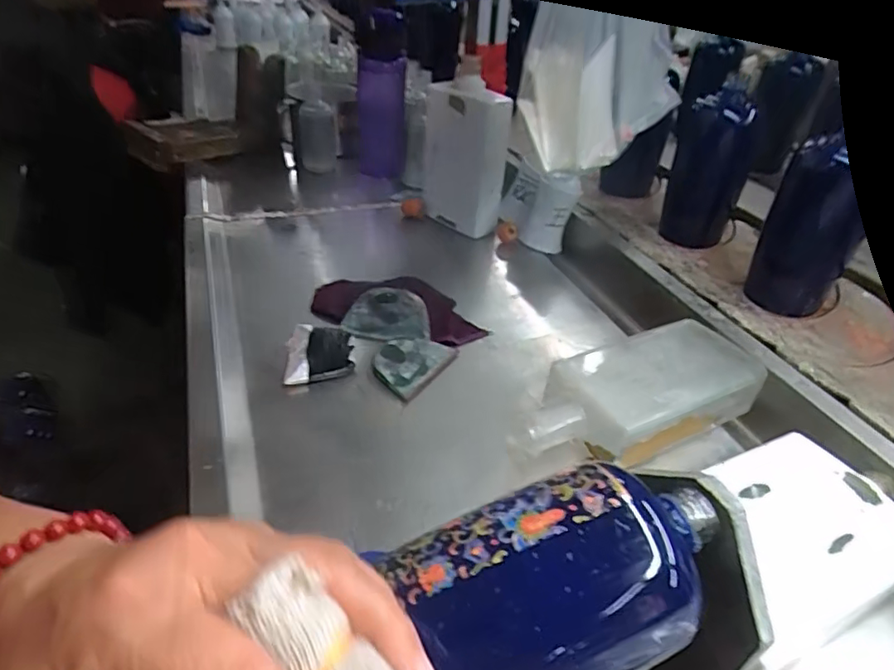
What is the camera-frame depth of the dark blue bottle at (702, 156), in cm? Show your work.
Edges: (735, 84), (683, 247)
True size parallel to the image plane: about 20.5 cm
Apparent size = sqrt((735 - 683)^2 + (247 - 84)^2) = 171 px
Focal length: about 560 px
Distance from the camera = focal length * true size / apparent size = 560 * 20.5 / 171 = 67.1 cm
